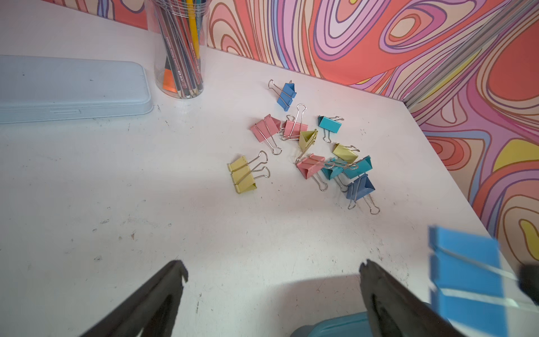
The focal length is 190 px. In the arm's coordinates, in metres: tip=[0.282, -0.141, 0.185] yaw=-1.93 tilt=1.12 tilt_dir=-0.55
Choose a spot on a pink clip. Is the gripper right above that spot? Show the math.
Pink clip: at (311, 164)
Going straight down, the gripper lands at: (218, 292)
Error right in the image: about 0.144 m
Error up in the image: about 0.198 m
Image right, in the arm's axes = (cos(yaw), sin(yaw)) = (cos(-1.93), sin(-1.93)) = (-0.352, -0.936)
Image up, in the arm's axes = (-sin(yaw), cos(yaw)) = (0.936, -0.352)
Move = error right * image right + error up * image up = 0.144 * (-0.352, -0.936) + 0.198 * (0.936, -0.352) = (0.135, -0.204) m
New position = tip + move = (0.282, -0.141) + (0.135, -0.204) = (0.417, -0.345) m
Length of the move = sqrt(0.135^2 + (-0.204)^2) = 0.245 m
Lined up (within 0.02 m)? 0.245 >= 0.02, so no
